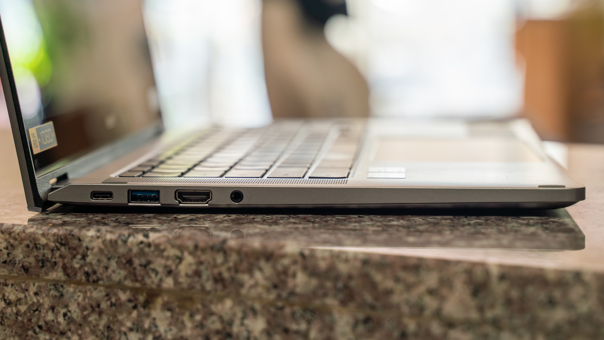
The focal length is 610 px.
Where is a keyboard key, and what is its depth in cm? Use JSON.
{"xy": [329, 173], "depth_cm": 25.5}
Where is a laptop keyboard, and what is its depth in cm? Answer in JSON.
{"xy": [259, 153], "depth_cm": 30.4}
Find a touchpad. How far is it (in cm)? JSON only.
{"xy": [453, 149], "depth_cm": 30.8}
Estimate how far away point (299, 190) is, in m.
0.243
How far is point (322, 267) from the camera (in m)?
0.215
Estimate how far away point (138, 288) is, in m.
0.231
